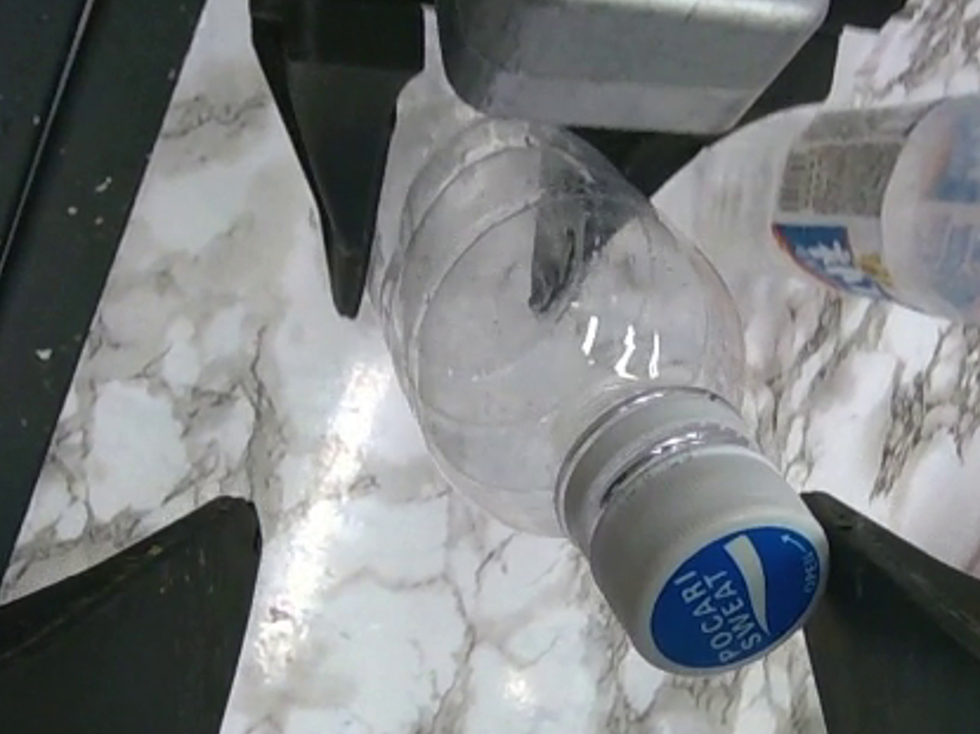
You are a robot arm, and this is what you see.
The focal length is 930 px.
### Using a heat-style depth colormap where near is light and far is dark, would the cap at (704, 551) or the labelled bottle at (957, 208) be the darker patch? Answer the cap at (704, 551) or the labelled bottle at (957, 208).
The labelled bottle

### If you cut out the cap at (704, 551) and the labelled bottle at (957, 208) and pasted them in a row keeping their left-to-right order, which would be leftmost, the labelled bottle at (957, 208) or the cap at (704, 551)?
The cap

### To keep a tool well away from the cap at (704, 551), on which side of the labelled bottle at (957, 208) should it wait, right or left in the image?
Right

